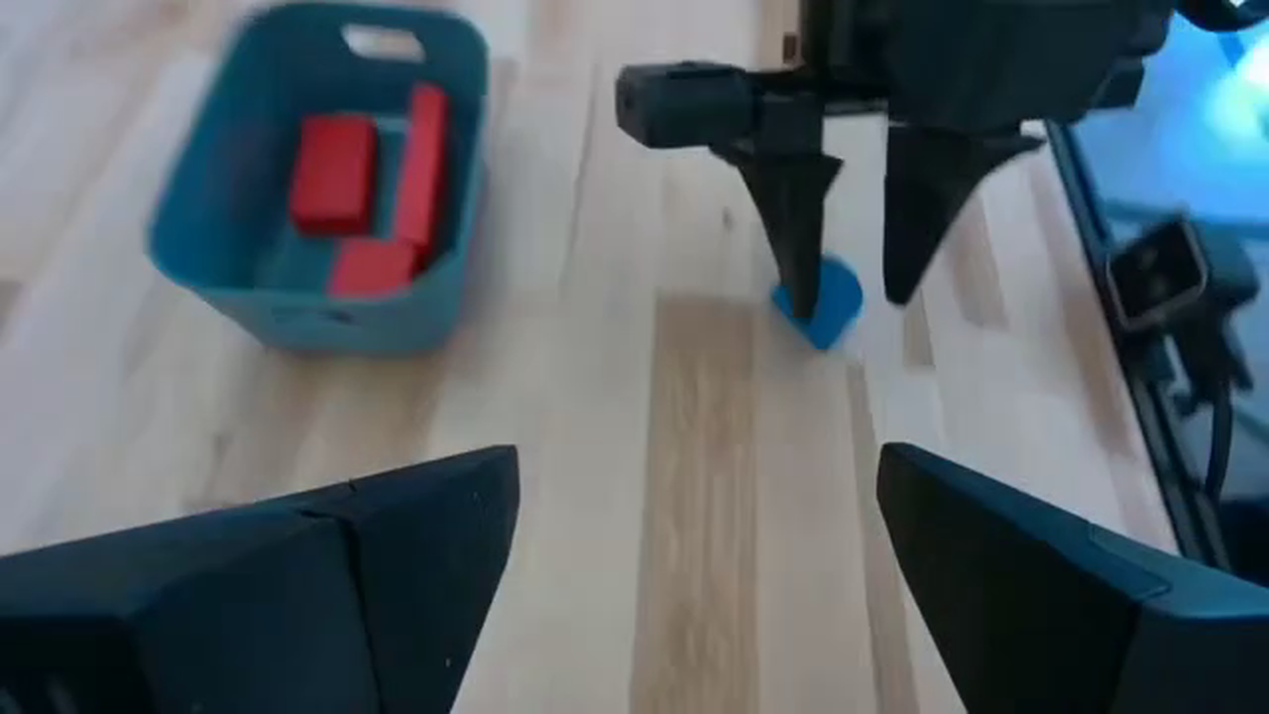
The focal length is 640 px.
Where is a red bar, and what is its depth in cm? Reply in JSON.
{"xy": [332, 179], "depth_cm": 29.1}
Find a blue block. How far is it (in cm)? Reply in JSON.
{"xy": [839, 304], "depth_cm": 28.1}
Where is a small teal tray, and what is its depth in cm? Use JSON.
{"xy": [230, 250], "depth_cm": 26.3}
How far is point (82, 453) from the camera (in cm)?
24.2
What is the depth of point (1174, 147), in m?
0.40
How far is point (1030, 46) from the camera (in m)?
0.16
